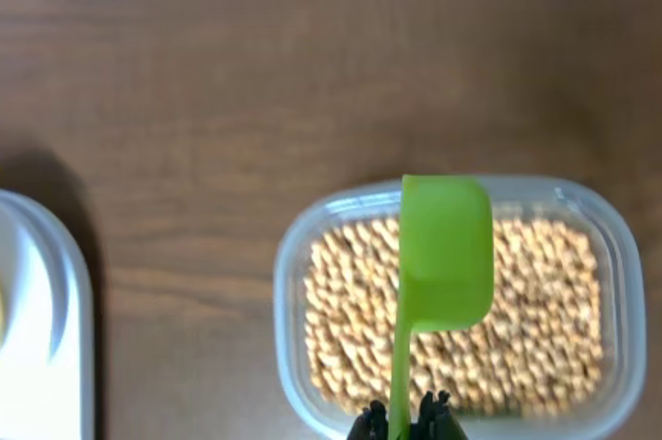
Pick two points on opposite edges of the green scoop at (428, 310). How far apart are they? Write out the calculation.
Actual size ≈ 2.0 cm
Opposite edges: (398, 309), (485, 314)
Size in the image = √((485 − 398)² + (314 − 309)²) = 87 px
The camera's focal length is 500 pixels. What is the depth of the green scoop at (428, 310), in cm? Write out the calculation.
Depth = focal length × actual size ÷ size in the image = 500 × 2.0 ÷ 87 = 11.5 cm
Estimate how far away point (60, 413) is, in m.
0.31
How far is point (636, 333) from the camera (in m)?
0.20
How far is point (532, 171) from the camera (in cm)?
28.1
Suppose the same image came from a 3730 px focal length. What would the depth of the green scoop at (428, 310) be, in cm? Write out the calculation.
Depth = focal length × actual size ÷ size in the image = 3730 × 2.0 ÷ 87 = 85.7 cm
